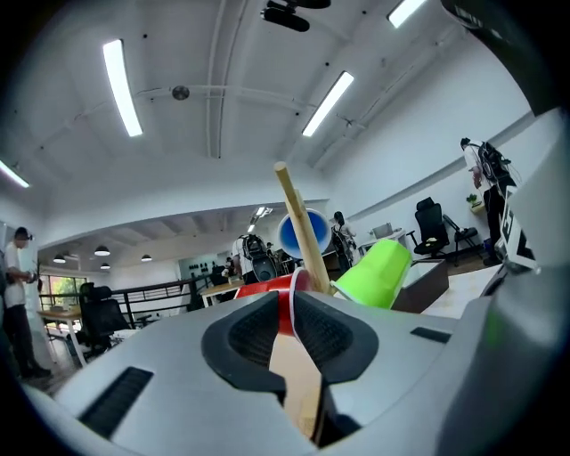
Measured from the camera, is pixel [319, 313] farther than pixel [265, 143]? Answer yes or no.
no
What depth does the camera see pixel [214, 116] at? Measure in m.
2.0 meters
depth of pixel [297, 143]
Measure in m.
3.2 meters
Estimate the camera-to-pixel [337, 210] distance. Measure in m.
4.1 meters
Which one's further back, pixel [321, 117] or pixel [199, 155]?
pixel [199, 155]
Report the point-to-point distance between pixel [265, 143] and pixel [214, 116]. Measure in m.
1.5 meters
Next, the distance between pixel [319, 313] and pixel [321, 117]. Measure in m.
2.9 meters
